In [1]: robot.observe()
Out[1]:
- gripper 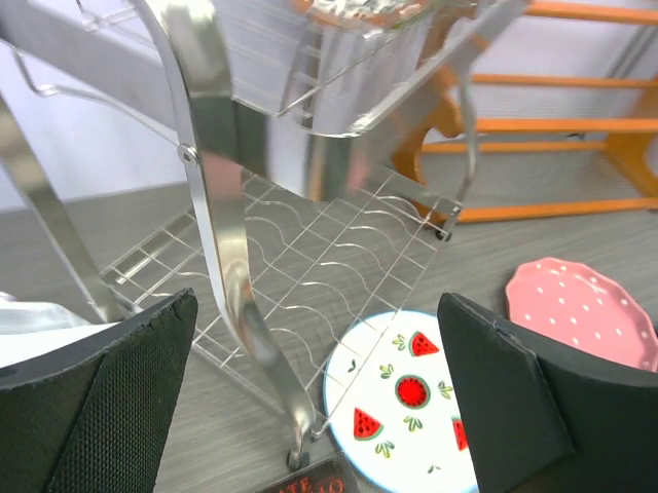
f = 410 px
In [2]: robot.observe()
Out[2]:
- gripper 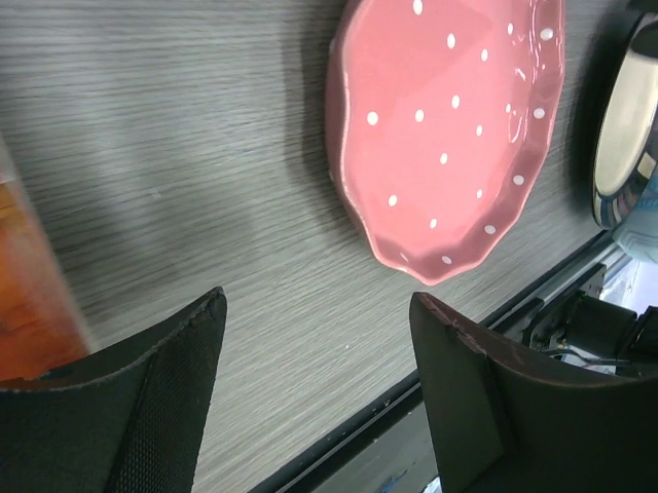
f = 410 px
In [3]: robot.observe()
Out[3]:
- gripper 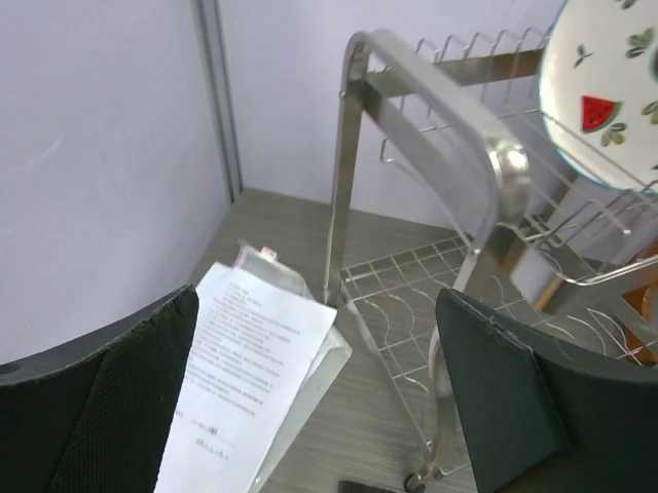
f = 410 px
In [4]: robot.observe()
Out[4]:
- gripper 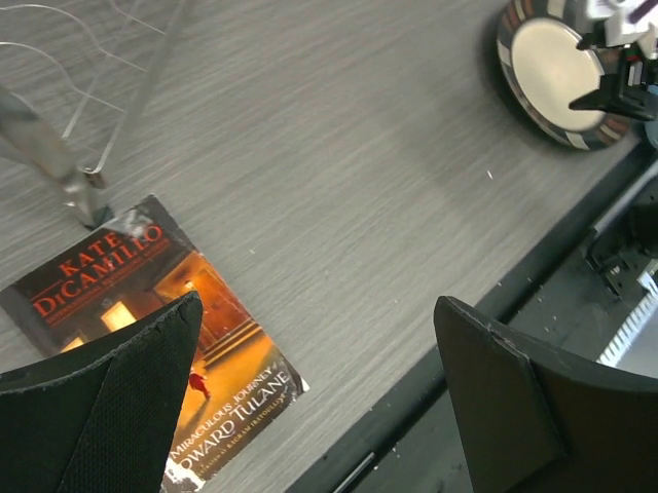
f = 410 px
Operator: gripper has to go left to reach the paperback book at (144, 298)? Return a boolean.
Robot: true
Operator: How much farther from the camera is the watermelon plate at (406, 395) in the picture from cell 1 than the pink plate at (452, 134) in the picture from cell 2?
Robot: 21.7 cm
